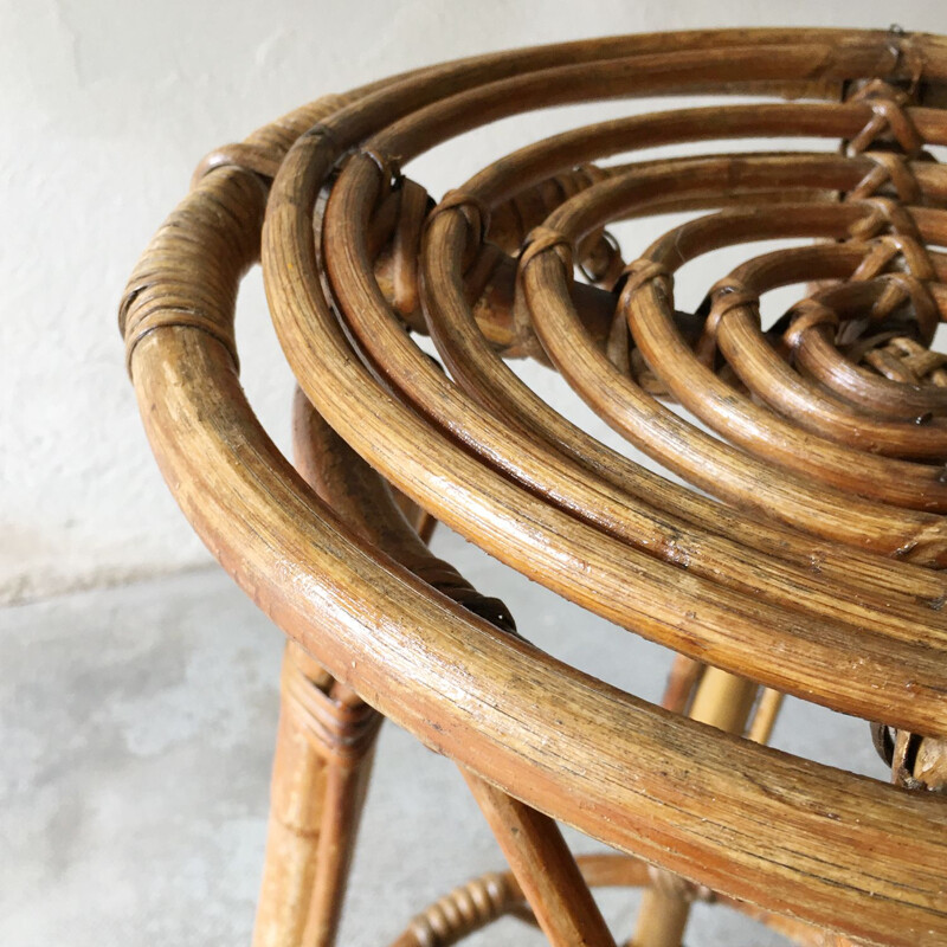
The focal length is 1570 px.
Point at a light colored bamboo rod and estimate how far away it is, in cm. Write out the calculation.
Pixel: (765, 716)
Edges: (755, 742), (774, 690)
Apparent span = √((774 - 755)² + (742 - 690)²) = 55 px
Real span ≈ 2.6 cm
Depth = focal length × real span / apparent span = 1570 × 2.6 / 55 = 74.2 cm
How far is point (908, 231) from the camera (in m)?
0.52
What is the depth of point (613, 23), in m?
0.95
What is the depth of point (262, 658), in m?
0.98
